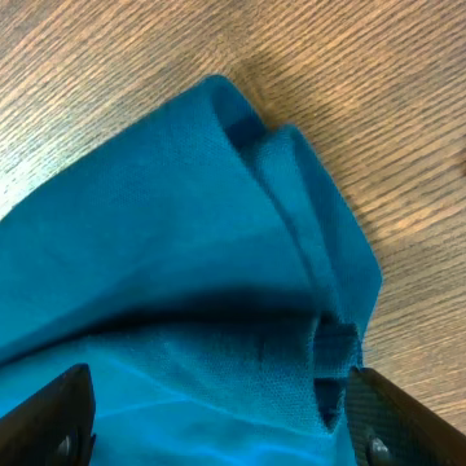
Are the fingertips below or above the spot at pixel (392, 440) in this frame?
above

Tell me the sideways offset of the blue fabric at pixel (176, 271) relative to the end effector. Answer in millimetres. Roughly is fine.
21mm left

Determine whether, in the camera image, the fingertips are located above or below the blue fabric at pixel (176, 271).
below

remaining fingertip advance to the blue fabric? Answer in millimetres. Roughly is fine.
approximately 72mm

